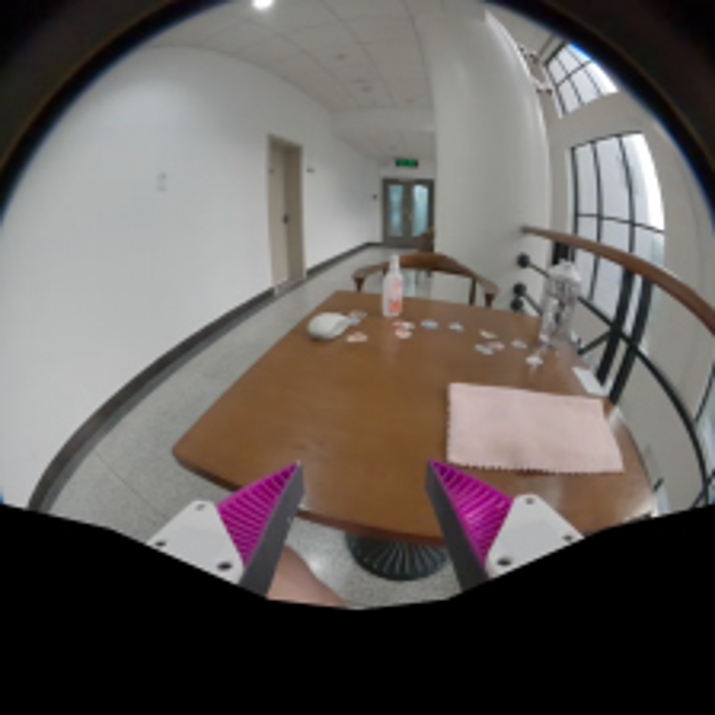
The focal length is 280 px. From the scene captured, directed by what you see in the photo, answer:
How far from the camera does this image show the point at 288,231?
3.70m

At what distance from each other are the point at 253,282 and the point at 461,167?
2.38 m

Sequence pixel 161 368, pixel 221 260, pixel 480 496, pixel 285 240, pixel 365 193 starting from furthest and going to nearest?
pixel 365 193 → pixel 285 240 → pixel 221 260 → pixel 161 368 → pixel 480 496

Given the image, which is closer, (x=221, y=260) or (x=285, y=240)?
(x=221, y=260)

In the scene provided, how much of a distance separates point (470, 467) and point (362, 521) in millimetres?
141

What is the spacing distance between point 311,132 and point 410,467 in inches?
185.50

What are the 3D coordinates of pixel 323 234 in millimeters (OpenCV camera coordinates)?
(-586, -2101, 4474)

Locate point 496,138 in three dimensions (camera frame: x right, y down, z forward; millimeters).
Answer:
(855, -1346, 1138)

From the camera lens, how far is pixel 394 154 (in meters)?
5.60

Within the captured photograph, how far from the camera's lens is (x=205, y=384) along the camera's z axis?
1.68 m

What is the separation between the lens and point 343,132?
3987mm

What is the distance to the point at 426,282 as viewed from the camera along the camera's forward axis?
388.2 cm

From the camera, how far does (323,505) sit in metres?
0.25

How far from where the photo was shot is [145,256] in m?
1.46

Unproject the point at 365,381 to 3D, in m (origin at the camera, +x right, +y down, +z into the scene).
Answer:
(0.012, 0.040, 0.450)

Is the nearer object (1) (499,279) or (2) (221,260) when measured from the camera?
(1) (499,279)

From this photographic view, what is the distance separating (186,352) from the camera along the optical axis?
2.04 m

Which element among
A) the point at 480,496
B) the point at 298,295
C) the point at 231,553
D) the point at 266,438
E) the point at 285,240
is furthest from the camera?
the point at 285,240

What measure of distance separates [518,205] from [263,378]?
5.649 feet

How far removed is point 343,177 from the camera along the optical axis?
4759mm

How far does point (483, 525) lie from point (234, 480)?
27.5cm

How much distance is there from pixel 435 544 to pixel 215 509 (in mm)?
229
